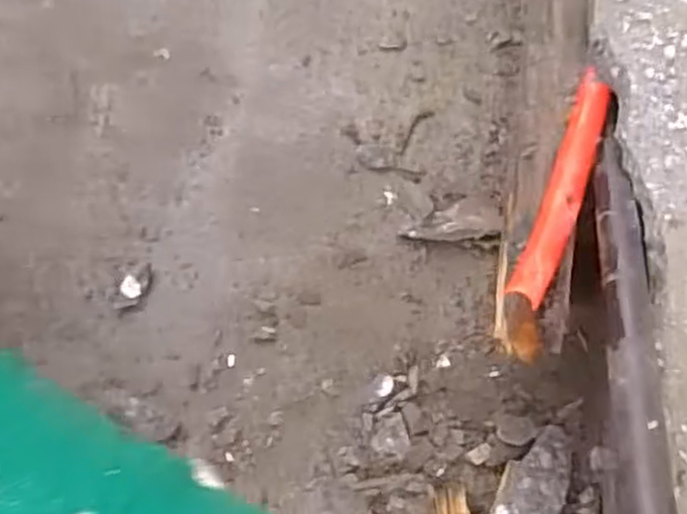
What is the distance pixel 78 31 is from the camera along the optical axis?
27.61 inches

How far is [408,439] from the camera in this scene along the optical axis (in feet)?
1.639

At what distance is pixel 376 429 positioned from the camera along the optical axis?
1.653 ft

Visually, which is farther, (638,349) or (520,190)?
(520,190)

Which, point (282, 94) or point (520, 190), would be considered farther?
point (282, 94)

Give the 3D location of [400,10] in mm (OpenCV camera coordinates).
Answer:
(47, -199, 621)

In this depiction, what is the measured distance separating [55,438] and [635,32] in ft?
1.212

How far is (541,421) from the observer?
0.503 metres

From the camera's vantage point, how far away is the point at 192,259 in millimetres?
632

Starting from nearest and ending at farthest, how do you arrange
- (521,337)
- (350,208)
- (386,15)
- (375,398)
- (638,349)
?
(638,349), (521,337), (375,398), (350,208), (386,15)

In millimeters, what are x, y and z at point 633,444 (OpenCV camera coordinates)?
(122, 79, 310)

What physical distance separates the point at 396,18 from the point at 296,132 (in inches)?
5.10

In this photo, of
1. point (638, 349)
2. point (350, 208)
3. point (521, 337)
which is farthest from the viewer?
point (350, 208)

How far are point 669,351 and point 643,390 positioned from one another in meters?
0.056

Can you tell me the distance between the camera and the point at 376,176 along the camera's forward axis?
0.570 m

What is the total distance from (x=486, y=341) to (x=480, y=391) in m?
0.036

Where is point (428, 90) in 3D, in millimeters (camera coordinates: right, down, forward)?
(67, -129, 595)

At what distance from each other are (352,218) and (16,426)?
31.9 cm

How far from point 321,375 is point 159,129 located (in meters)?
0.284

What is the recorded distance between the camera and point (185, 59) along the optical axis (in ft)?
2.267

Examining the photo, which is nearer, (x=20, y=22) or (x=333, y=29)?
(x=333, y=29)

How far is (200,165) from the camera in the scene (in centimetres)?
65.7

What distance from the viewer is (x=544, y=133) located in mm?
450
